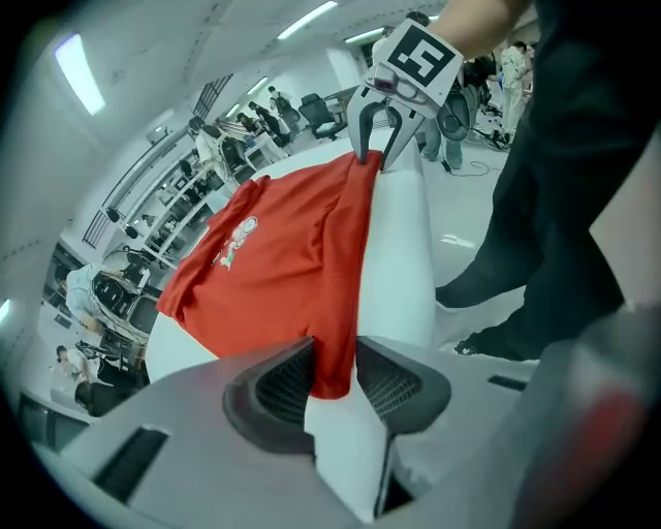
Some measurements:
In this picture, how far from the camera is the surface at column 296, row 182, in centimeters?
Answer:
It's roughly 28.5cm from the lens.
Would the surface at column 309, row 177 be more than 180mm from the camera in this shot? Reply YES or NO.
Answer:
YES
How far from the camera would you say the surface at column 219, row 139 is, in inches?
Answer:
Looks like 48.5in.
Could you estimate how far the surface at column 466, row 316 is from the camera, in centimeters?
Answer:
Its depth is about 69.0cm.
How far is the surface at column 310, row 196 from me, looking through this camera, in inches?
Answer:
It's 9.3in away.
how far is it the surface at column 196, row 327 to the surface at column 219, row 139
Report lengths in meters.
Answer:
Roughly 2.063m in a straight line.
